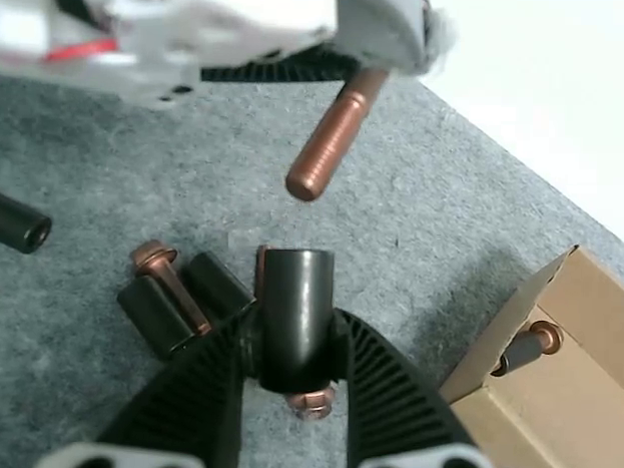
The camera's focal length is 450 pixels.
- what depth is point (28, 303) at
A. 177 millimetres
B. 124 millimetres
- A. 177 millimetres
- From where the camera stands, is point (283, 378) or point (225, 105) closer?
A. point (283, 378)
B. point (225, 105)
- A. point (283, 378)
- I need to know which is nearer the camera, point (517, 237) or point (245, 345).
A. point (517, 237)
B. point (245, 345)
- B. point (245, 345)
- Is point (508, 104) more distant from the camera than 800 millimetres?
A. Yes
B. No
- B. No
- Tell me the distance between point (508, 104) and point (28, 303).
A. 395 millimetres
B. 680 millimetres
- A. 395 millimetres
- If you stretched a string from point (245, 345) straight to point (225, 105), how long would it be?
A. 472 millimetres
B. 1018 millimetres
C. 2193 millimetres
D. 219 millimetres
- D. 219 millimetres
